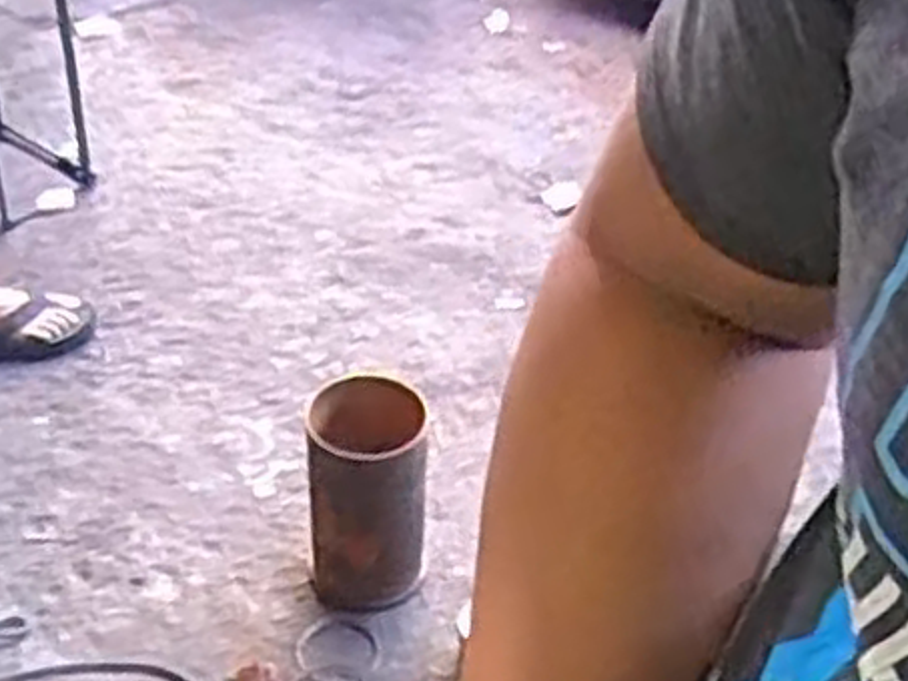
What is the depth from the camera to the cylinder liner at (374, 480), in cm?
156.7
